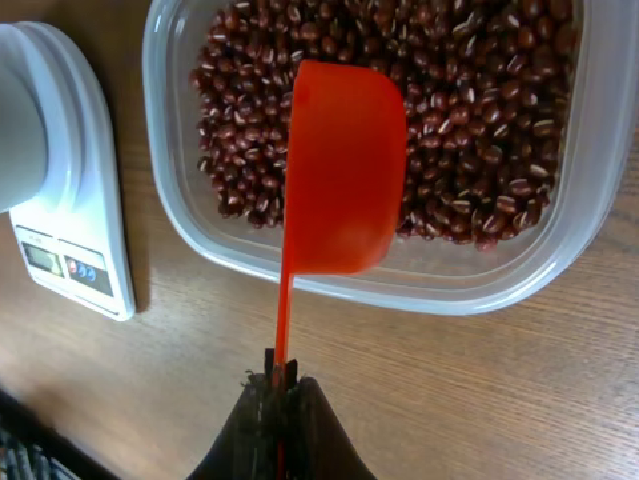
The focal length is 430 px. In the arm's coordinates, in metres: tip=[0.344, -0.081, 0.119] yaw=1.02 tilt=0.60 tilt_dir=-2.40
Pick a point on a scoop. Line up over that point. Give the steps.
Scoop: pixel (349, 118)
Going straight down, the gripper lands at: (384, 311)
Error right in the picture ≈ 0.004 m
Error up in the picture ≈ 0.059 m
Picture right, in the arm's axes = (cos(yaw), sin(yaw)) = (cos(1.02), sin(1.02)) = (0.523, 0.852)
Picture up, in the arm's axes = (-sin(yaw), cos(yaw)) = (-0.852, 0.523)
Move = error right × picture right + error up × picture up = 0.004 × (0.523, 0.852) + 0.059 × (-0.852, 0.523) = (-0.048, 0.034) m
Target = tip + move = (0.344, -0.081) + (-0.048, 0.034) = (0.296, -0.047) m
Length of the move = √((-0.048)² + 0.034²) = 0.059 m
Already lined up (within 0.02 m)? 0.059 ≥ 0.02, so no
